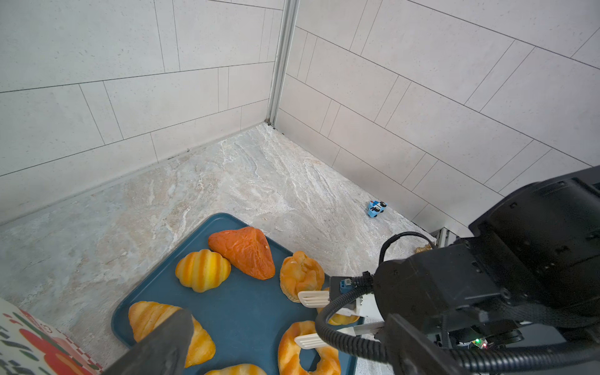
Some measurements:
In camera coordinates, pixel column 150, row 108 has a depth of 49.8 centimeters.
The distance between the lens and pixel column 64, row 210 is 41.9 centimeters.
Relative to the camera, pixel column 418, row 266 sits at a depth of 15.3 centimeters.
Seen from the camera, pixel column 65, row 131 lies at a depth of 39.8 centimeters.
